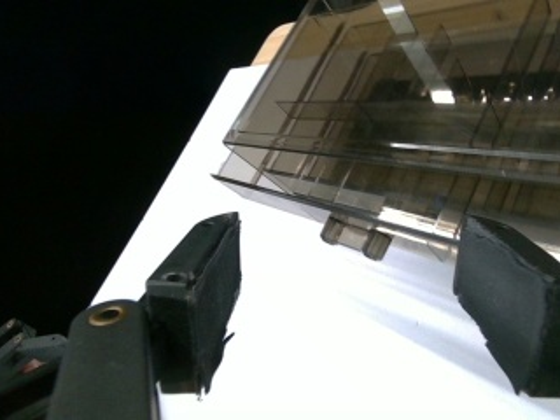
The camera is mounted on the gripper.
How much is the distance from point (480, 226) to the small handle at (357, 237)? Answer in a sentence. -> Going straight from point (480, 226) to the small handle at (357, 237) covers 77 millimetres.
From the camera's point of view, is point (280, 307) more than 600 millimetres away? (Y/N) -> N
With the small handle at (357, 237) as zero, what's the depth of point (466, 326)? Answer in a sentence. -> The extra depth of point (466, 326) over the small handle at (357, 237) is 37 millimetres.
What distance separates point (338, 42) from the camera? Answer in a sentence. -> Measured from the camera, point (338, 42) is 270 millimetres away.
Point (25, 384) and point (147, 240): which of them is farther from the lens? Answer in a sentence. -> Comparing point (25, 384) with point (147, 240), the object at greater depth is point (147, 240).
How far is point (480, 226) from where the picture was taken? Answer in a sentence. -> Point (480, 226) is at a depth of 86 millimetres.
